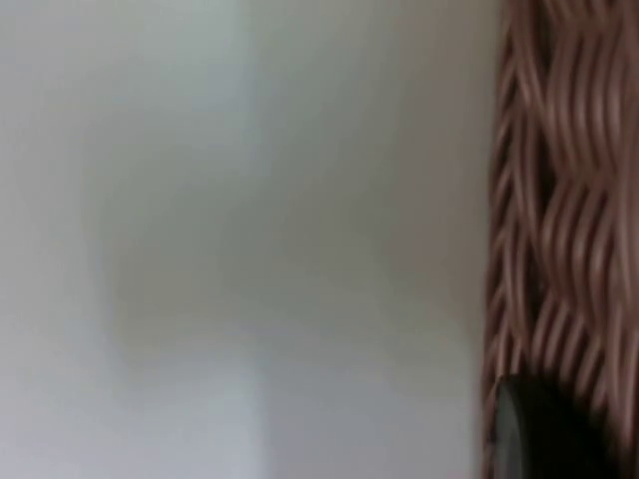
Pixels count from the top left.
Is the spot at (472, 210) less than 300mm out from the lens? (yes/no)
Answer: yes
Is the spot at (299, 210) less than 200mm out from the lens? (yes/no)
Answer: yes
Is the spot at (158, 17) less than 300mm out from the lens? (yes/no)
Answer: yes
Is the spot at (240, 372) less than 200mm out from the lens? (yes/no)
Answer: yes
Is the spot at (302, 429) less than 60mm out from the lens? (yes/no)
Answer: no
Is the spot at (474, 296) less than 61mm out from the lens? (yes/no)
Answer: no
